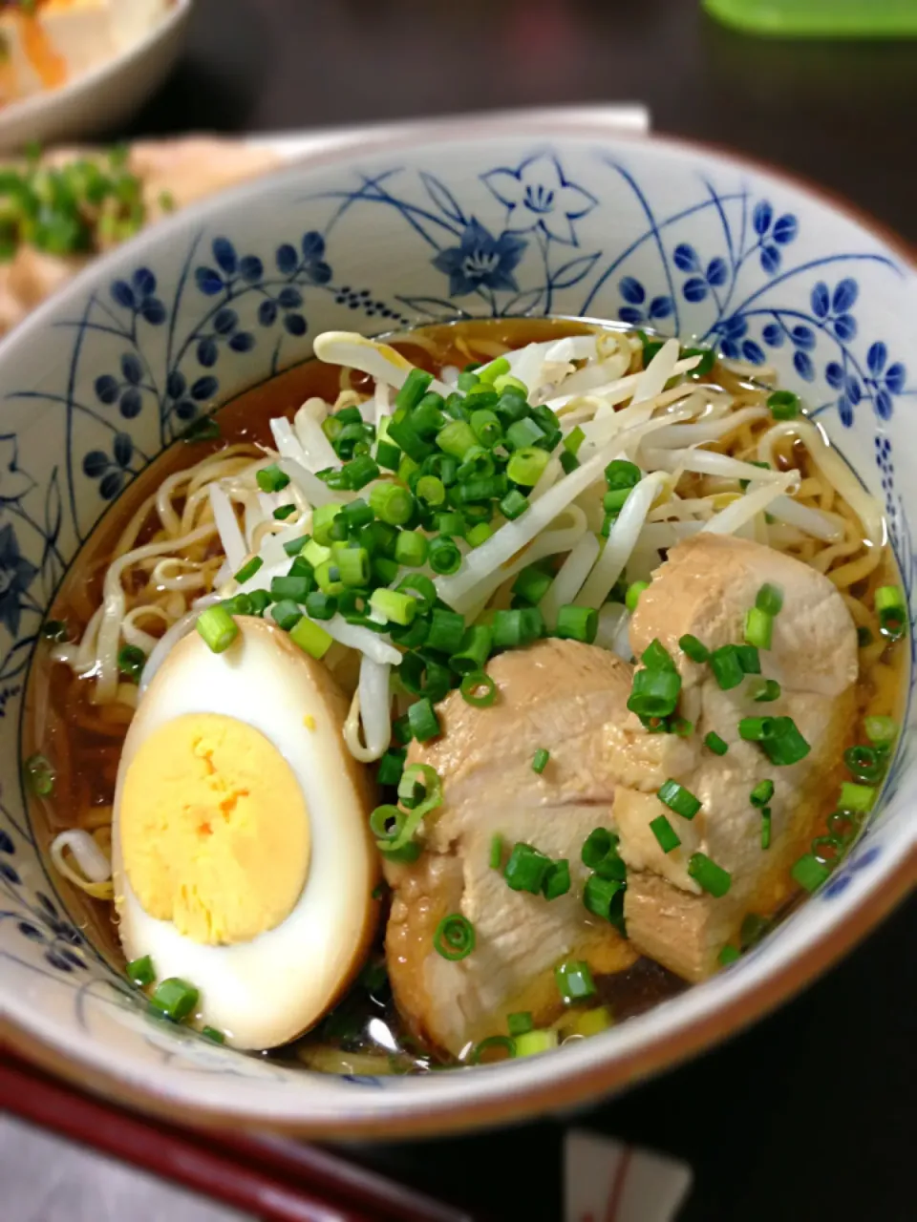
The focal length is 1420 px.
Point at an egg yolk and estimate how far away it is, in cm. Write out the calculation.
Position in the image: (214, 830)
Edges: (187, 715), (239, 939)
Apparent size = sqrt((239 - 187)**2 + (939 - 715)**2) = 230 px
Actual size ~ 3.0 cm
Distance from the camera = focal length * actual size / apparent size = 1420 * 3.0 / 230 = 18.5 cm
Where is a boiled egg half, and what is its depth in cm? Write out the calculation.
Position in the image: (245, 833)
Edges: (237, 621), (263, 1046)
Apparent size = sqrt((263 - 237)**2 + (1046 - 621)**2) = 426 px
Actual size ~ 5.6 cm
Distance from the camera = focal length * actual size / apparent size = 1420 * 5.6 / 426 = 18.7 cm
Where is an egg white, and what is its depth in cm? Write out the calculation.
Position in the image: (340, 841)
Edges: (256, 621), (278, 1042)
Apparent size = sqrt((278 - 256)**2 + (1042 - 621)**2) = 422 px
Actual size ~ 5.5 cm
Distance from the camera = focal length * actual size / apparent size = 1420 * 5.5 / 422 = 18.5 cm
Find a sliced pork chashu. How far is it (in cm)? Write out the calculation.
Position in the image: (729, 780)
Edges: (689, 978), (769, 549)
Apparent size = sqrt((769 - 689)**2 + (978 - 549)**2) = 436 px
Actual size ~ 5.7 cm
Distance from the camera = focal length * actual size / apparent size = 1420 * 5.7 / 436 = 18.6 cm
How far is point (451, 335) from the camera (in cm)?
25.4
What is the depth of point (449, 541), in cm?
19.2
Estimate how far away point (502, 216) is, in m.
0.237
